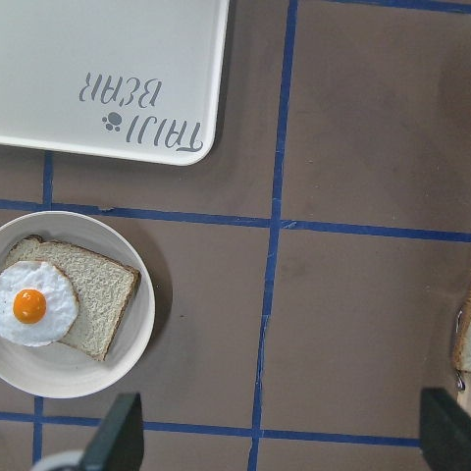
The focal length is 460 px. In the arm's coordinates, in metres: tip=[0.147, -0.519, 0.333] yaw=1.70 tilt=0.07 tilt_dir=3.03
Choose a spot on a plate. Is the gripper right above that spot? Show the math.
Plate: pixel (56, 370)
Spot straight below the gripper: (251, 275)
Gap right in the image ≈ -0.218 m
Gap up in the image ≈ -0.100 m
Image right, in the arm's axes = (cos(yaw), sin(yaw)) = (cos(1.70), sin(1.70)) = (-0.129, 0.992)
Image up, in the arm's axes = (-sin(yaw), cos(yaw)) = (-0.992, -0.129)
Move = gap right · image right + gap up · image up = -0.218 · (-0.129, 0.992) + (-0.100) · (-0.992, -0.129) = (0.127, -0.203) m
New position = tip + move = (0.147, -0.519) + (0.127, -0.203) = (0.274, -0.722) m
Distance to move = √(0.127² + (-0.203)²) = 0.239 m
Lined up (within 0.02 m)? 0.239 ≥ 0.02, so no
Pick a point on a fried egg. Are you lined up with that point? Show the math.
Fried egg: pixel (31, 308)
Spot straight below the gripper: (251, 275)
Gap right in the image ≈ -0.227 m
Gap up in the image ≈ -0.024 m
Image right, in the arm's axes = (cos(yaw), sin(yaw)) = (cos(1.70), sin(1.70)) = (-0.129, 0.992)
Image up, in the arm's axes = (-sin(yaw), cos(yaw)) = (-0.992, -0.129)
Move = gap right · image right + gap up · image up = -0.227 · (-0.129, 0.992) + (-0.024) · (-0.992, -0.129) = (0.053, -0.222) m
New position = tip + move = (0.147, -0.519) + (0.053, -0.222) = (0.200, -0.741) m
Distance to move = √(0.053² + (-0.222)²) = 0.228 m
Lined up (within 0.02 m)? 0.228 ≥ 0.02, so no
